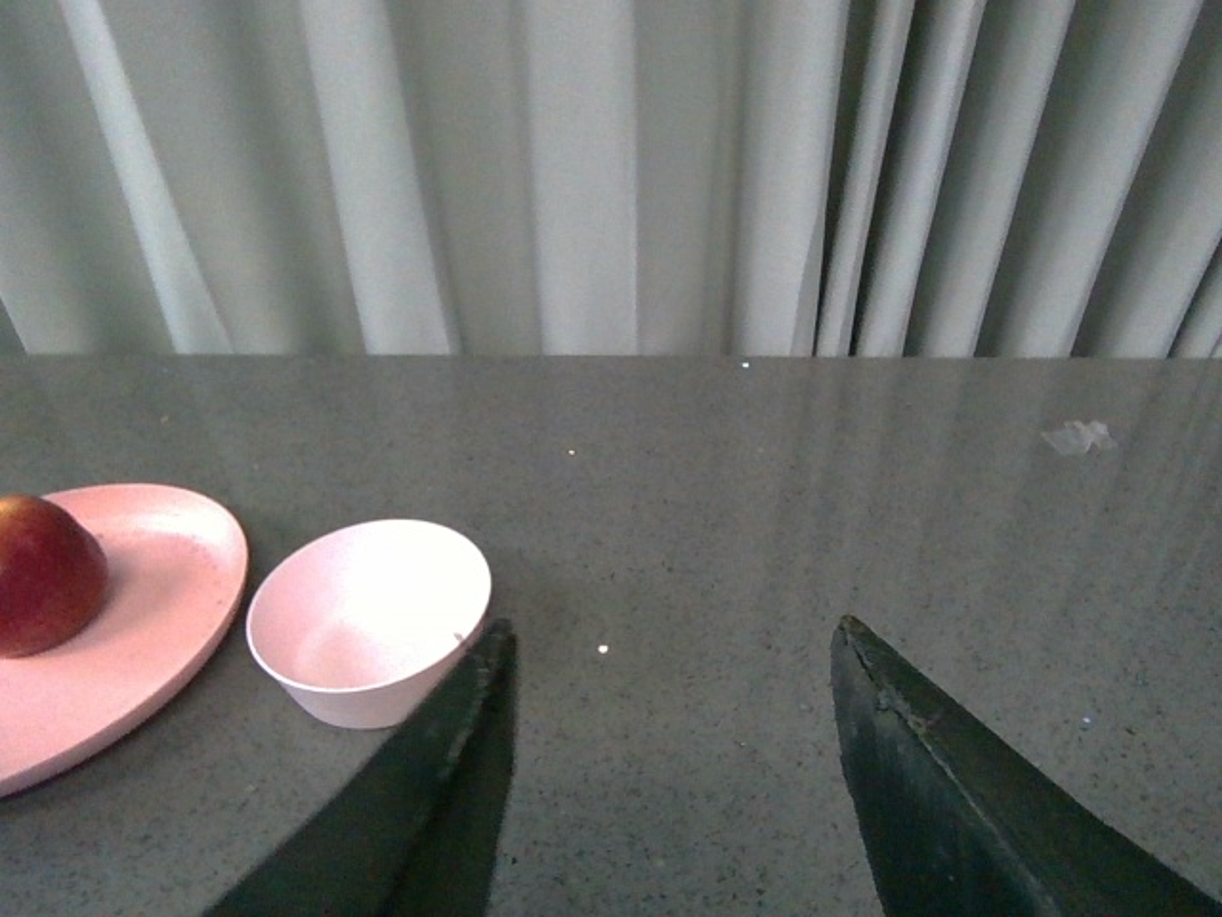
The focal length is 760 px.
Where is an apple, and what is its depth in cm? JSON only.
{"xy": [52, 564], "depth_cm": 39.3}
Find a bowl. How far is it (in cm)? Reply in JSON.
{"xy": [371, 612], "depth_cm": 43.0}
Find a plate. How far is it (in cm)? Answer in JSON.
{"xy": [79, 696], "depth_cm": 38.1}
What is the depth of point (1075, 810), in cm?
6.7
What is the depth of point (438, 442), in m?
0.594
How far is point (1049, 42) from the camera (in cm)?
54.6
